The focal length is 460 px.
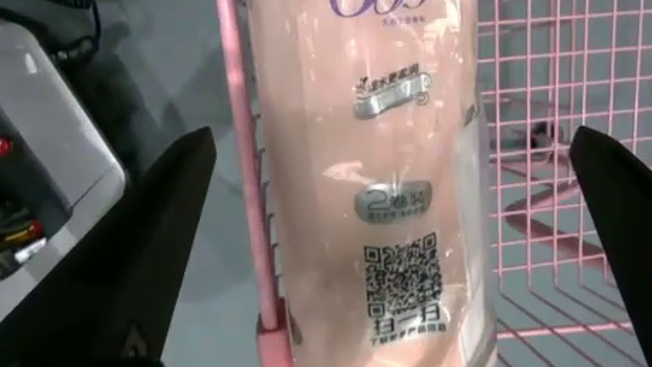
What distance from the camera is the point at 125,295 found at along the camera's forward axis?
0.079 meters

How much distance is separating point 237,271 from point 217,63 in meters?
0.404

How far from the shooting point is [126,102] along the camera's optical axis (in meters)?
0.863

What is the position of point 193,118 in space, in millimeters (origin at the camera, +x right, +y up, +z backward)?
(-245, 122, -881)

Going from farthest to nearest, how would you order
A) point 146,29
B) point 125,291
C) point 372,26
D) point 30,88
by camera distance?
point 146,29 > point 30,88 > point 372,26 > point 125,291

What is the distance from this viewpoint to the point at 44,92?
24.46 inches

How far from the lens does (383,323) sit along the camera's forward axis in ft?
0.545

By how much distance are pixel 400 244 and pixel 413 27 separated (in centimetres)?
7.3

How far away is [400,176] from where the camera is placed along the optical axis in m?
0.157

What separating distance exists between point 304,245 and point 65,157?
1.938 ft

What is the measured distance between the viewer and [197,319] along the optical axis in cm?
99.1

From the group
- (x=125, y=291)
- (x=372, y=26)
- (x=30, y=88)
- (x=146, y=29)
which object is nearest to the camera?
(x=125, y=291)

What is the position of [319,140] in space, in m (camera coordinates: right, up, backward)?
(-0.002, 0.014, -0.158)

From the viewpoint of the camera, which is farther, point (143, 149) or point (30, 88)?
point (143, 149)

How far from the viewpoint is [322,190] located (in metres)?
0.161

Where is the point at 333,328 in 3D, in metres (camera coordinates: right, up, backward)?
(0.003, -0.052, -0.172)

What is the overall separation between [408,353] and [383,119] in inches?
3.26

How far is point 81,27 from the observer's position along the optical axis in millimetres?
698

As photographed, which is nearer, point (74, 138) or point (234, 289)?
point (74, 138)

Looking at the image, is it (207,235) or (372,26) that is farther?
(207,235)

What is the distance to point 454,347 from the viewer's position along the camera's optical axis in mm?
169

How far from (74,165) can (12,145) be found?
0.078m

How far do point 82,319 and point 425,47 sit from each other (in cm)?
12.2
